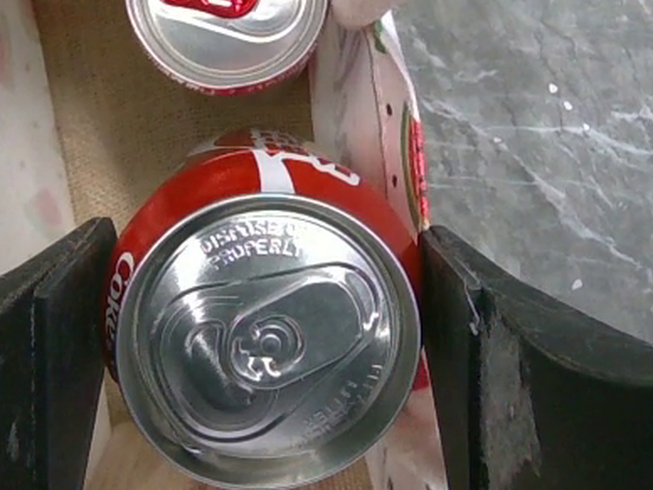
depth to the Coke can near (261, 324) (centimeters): 11.3
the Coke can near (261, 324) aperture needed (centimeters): 6.0
